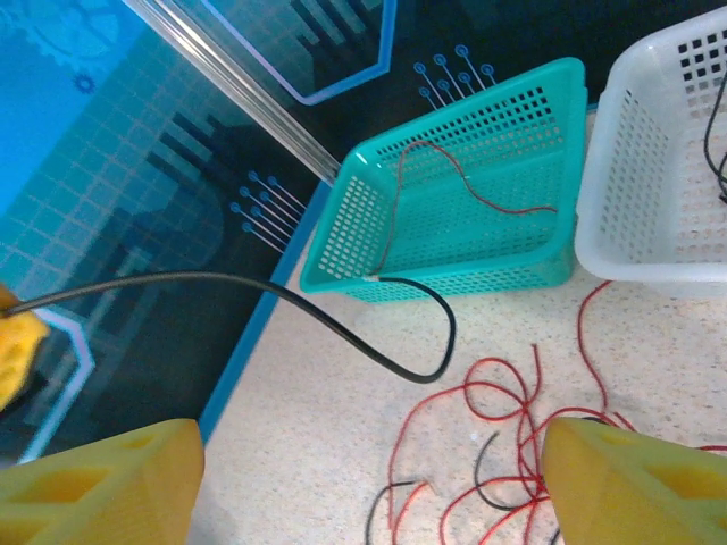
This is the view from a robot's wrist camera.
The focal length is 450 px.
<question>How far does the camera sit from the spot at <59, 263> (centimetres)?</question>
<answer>65 cm</answer>
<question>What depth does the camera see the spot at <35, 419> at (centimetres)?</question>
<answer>63 cm</answer>
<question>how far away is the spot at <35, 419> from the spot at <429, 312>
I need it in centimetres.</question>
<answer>58 cm</answer>
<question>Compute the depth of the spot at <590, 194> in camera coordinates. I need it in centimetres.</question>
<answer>37 cm</answer>
